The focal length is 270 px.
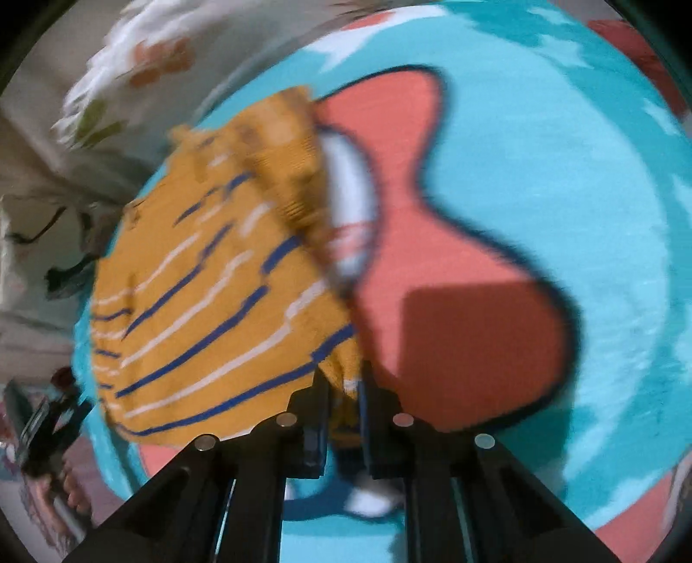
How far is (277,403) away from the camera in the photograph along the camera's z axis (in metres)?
0.136

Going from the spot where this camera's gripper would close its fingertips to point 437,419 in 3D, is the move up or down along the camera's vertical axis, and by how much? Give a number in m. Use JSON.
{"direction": "down", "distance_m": 0.022}

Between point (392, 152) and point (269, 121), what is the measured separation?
0.279 feet

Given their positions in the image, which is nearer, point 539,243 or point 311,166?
point 539,243

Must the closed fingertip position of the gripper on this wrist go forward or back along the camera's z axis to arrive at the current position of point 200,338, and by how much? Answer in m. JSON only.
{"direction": "forward", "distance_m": 0.038}

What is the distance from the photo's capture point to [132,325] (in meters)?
0.210

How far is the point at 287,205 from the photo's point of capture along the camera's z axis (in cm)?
14.1

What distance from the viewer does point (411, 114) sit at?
0.136m

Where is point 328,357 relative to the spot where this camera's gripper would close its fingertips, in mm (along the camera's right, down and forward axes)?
(-7, -9, -10)

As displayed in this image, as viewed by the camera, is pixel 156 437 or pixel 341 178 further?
pixel 156 437

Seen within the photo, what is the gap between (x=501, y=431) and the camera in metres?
0.098

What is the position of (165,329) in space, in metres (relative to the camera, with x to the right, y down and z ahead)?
(-0.147, 0.027, 0.186)

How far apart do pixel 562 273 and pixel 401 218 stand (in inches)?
3.51

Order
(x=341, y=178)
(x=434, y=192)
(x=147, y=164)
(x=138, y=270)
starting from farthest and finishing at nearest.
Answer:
(x=147, y=164) > (x=138, y=270) > (x=341, y=178) > (x=434, y=192)

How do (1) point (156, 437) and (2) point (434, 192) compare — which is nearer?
(2) point (434, 192)

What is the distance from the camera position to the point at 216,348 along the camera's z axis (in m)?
0.159

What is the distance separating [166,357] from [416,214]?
212 mm

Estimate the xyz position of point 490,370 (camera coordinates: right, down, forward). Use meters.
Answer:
(0.069, 0.034, 0.106)

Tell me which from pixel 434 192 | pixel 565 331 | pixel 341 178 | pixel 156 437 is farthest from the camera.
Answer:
pixel 156 437

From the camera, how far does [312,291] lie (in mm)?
130

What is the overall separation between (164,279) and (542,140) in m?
0.297

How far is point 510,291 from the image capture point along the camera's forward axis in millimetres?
106

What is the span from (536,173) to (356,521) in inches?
8.74

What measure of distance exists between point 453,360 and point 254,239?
0.127 metres

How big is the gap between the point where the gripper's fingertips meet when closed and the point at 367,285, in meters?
0.045

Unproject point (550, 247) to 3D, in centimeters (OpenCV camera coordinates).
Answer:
(10.1, -2.4, 9.8)

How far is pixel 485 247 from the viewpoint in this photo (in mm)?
113
